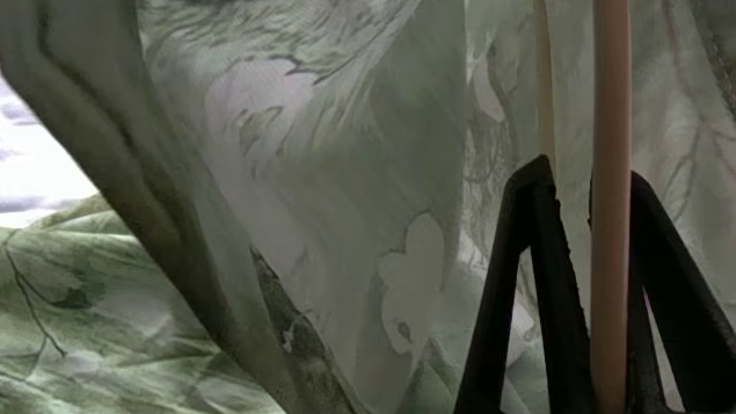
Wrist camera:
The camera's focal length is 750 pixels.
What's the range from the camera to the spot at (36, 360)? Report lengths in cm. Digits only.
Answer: 37.2
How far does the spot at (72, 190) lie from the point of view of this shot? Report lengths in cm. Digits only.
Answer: 44.3
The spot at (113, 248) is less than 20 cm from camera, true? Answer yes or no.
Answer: no
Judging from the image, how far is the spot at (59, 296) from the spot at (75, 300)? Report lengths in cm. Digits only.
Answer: 0.8
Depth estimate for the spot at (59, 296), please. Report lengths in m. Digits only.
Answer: 0.381
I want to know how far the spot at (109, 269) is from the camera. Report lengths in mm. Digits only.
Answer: 378
